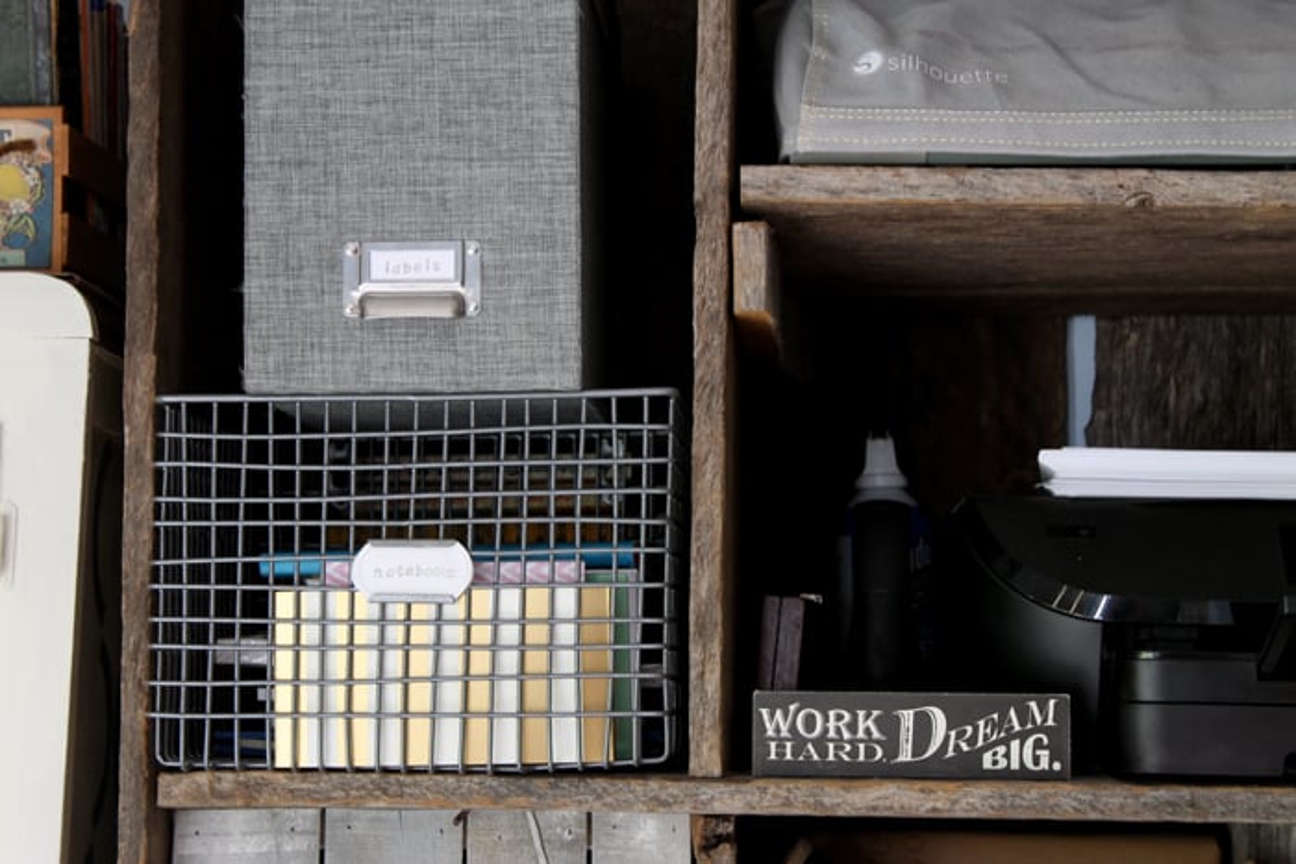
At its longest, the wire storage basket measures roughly 1.1ft.
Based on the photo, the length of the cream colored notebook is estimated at 0.7ft.
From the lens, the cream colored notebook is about 4.8ft away.
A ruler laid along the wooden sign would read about 0.6ft.
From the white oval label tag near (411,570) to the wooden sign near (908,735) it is 1.1ft.
